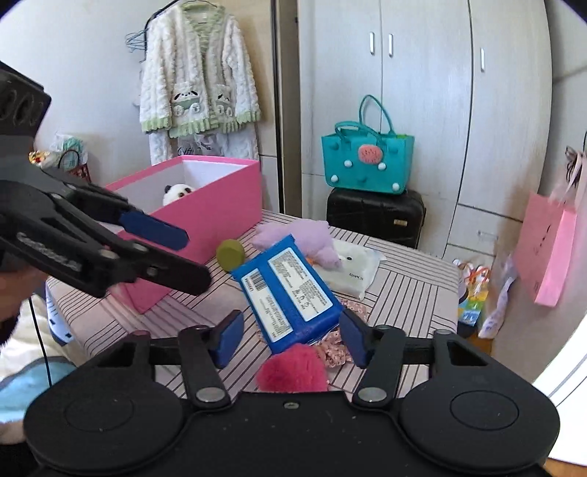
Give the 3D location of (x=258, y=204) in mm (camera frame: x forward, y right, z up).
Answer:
(465, -56, 87)

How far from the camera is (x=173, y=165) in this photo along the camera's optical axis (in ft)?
1.642

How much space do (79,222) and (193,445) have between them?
11.6 cm

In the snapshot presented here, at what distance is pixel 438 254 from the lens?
1075 mm

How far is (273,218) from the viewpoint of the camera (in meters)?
0.493

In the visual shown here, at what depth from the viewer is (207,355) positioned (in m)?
0.075

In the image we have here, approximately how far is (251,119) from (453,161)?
88.9cm

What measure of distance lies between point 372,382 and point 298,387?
143 millimetres

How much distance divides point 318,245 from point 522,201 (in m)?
0.992

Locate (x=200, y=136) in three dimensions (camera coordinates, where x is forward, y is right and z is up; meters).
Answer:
(1.415, -0.520, 0.682)

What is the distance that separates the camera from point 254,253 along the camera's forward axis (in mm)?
401

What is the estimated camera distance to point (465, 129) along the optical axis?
2.535 ft

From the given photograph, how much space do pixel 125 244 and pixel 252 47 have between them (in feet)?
4.608

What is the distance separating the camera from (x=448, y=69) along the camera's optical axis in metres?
0.687

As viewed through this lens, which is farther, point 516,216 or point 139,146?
point 139,146

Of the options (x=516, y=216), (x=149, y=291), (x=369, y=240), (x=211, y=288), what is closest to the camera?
(x=149, y=291)

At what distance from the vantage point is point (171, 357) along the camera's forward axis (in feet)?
0.263

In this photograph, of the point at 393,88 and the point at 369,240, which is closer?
the point at 369,240

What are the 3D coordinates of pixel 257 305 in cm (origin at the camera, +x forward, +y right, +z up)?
(27.2, -3.3, -5.1)

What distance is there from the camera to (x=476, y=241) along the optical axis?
3.138 ft

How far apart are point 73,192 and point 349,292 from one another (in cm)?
29.3

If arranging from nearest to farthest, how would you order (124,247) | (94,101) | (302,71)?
(124,247) → (302,71) → (94,101)

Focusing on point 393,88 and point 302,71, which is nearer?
point 393,88
